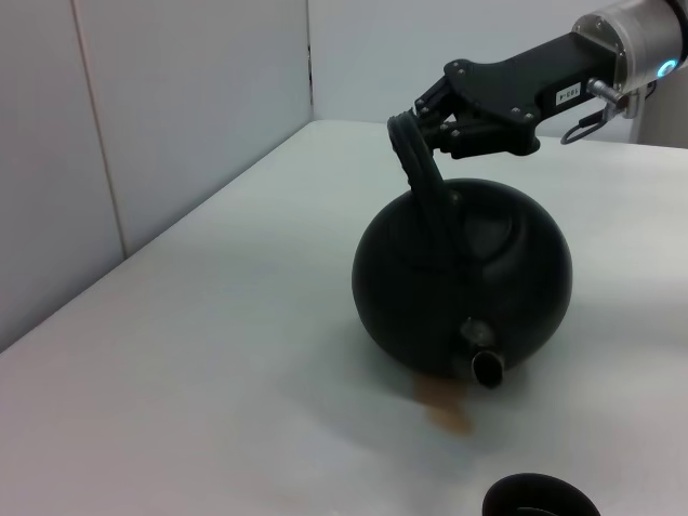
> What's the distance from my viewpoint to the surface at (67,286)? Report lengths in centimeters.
About 51.1 centimeters
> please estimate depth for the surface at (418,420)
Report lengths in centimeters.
About 38.4 centimeters
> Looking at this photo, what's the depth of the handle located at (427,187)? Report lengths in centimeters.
About 35.5 centimeters
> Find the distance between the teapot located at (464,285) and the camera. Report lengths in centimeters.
About 35.8 centimeters
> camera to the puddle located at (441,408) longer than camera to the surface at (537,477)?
Yes
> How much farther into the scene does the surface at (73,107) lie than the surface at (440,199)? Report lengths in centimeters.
About 13.4 centimeters
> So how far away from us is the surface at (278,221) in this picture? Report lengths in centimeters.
About 62.4 centimeters
